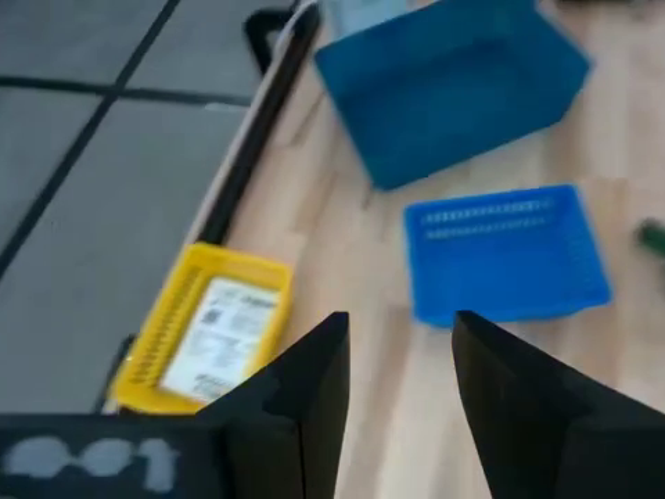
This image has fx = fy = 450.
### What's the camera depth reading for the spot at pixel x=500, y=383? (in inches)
3.0 inches, roughly.

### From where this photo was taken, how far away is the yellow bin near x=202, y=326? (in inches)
Close to 16.5 inches.

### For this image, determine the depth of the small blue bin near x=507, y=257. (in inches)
16.6 inches, roughly.

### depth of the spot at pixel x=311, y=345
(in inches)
3.4 inches or so.

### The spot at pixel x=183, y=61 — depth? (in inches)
Close to 81.8 inches.

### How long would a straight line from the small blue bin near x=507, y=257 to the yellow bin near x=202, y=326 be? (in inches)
The distance is about 11.6 inches.

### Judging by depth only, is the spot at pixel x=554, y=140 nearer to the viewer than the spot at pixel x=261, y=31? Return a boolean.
True

